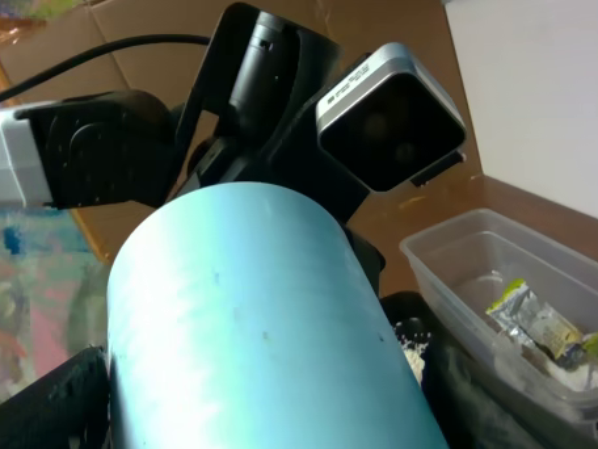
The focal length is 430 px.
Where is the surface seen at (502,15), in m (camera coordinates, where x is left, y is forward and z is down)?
(-0.311, 0.684, -0.322)

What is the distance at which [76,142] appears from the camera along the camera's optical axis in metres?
0.210

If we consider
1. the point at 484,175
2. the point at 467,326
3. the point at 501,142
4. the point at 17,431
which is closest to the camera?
the point at 17,431

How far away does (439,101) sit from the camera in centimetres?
15.2

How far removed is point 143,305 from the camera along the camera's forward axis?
8.4 centimetres

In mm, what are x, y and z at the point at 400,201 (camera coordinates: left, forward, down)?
(-218, 950, -50)

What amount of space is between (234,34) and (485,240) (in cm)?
51.1

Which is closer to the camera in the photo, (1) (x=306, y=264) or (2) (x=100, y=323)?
(1) (x=306, y=264)

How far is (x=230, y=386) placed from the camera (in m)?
0.067

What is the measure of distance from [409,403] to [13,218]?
99.5 centimetres

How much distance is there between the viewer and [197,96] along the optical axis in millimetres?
219

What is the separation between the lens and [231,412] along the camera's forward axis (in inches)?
2.51

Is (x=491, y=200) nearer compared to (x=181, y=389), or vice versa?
(x=181, y=389)

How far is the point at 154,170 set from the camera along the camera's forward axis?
22.1cm

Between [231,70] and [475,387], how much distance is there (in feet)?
0.640

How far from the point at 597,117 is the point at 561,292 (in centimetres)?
26.2

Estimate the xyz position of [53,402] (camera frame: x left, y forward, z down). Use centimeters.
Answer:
(4.3, 7.0, 3.1)

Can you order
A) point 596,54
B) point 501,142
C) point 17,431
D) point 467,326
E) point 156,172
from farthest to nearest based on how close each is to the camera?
point 501,142
point 596,54
point 467,326
point 156,172
point 17,431

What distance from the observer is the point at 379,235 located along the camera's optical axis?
866 millimetres

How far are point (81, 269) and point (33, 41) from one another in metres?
0.476

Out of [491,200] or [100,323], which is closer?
[491,200]

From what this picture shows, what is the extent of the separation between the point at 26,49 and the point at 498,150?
2.982 feet

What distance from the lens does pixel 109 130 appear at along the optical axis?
8.28 inches
